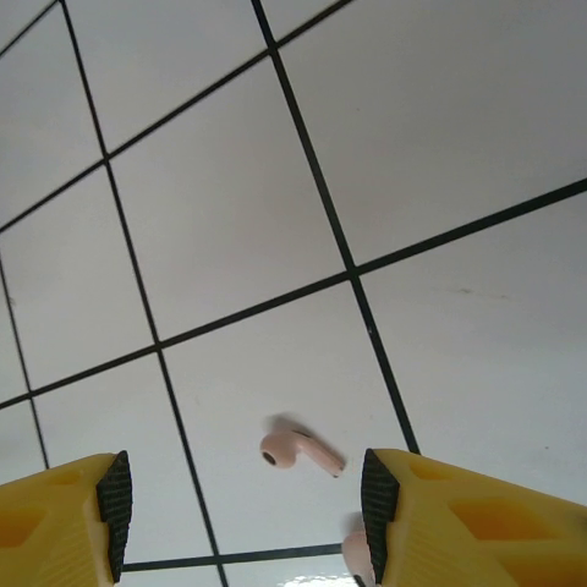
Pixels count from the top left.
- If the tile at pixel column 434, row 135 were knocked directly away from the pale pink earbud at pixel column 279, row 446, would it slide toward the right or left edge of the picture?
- Right.
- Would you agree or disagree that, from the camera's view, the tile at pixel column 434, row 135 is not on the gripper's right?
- Disagree.
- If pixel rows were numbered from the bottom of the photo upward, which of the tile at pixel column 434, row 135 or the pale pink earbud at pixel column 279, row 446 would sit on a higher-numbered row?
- The tile.
